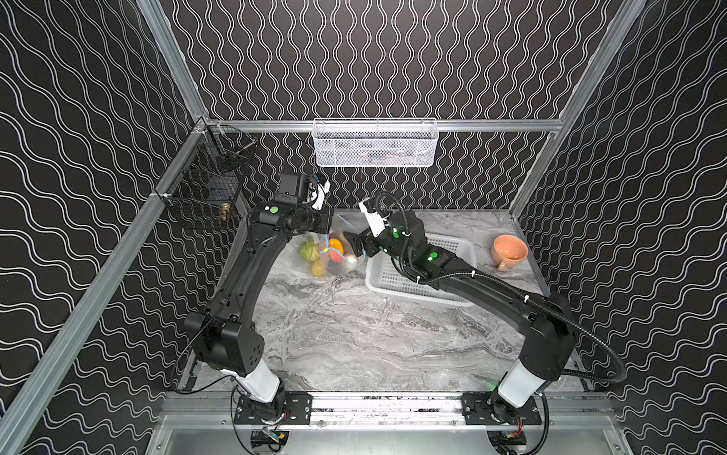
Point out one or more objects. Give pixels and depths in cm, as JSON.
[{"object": "yellow potato", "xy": [320, 267], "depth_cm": 96.6}, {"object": "orange ceramic cup", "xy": [507, 250], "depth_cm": 106.5}]
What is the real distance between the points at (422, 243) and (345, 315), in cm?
45.0
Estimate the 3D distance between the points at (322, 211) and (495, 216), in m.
0.84
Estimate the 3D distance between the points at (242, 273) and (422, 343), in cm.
61.5
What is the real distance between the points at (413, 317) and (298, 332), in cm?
37.4
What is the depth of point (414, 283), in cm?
59.9
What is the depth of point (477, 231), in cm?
117.4
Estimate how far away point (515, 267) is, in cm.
104.3
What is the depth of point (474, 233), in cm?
116.1
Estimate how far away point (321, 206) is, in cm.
69.6
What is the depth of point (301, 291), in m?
0.99
